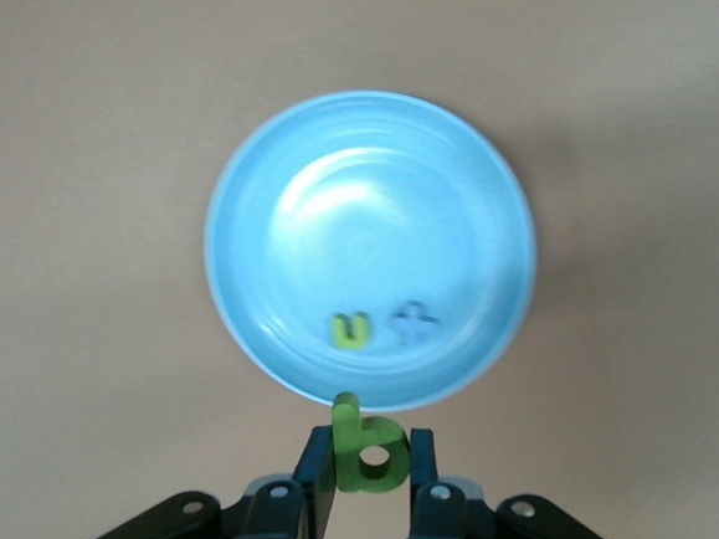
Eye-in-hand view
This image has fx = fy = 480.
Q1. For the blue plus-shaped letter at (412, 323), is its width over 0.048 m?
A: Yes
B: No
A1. B

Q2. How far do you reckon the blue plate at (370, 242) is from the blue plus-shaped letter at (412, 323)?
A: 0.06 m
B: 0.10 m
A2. A

